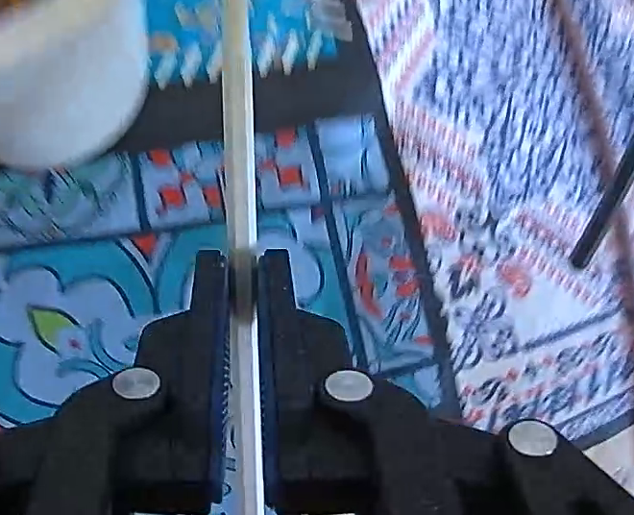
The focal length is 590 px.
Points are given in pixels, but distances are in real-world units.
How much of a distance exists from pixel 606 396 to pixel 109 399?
217mm

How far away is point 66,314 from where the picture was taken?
0.634ft

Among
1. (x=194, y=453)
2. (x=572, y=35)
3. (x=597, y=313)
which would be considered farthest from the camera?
(x=572, y=35)

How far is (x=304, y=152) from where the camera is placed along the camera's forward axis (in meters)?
0.22

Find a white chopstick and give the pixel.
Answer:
[234,2]

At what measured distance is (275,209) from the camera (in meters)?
0.22

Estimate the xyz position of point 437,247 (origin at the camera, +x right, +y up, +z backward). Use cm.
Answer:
(4.6, 0.3, -22.6)

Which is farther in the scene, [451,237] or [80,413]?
[451,237]

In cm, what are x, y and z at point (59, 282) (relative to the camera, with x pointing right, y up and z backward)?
(-9.0, -1.2, -19.5)

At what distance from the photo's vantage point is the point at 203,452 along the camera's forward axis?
76 mm

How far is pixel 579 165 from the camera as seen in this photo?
9.73 inches

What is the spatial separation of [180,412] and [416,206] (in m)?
0.16

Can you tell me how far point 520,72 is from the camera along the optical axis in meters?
0.25

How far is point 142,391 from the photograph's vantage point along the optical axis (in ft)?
0.27

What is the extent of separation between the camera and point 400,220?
0.738 feet

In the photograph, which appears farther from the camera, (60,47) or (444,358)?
(444,358)

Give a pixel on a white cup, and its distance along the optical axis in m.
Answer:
[13, 22], 0.122 m

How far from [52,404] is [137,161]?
0.09 meters

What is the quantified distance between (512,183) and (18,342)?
0.661 feet
